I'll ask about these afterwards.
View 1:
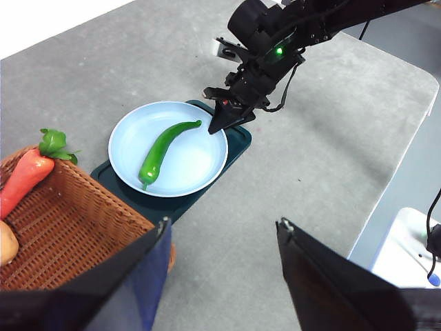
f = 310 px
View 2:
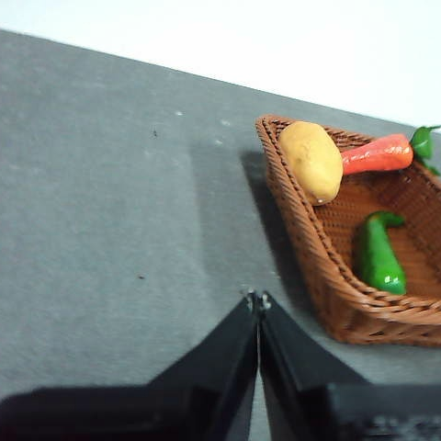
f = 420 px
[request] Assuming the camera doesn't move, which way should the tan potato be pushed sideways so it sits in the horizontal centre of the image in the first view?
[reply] right
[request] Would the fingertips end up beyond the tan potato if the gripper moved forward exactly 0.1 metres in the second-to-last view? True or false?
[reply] False.
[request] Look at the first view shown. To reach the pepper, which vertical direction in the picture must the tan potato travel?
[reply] up
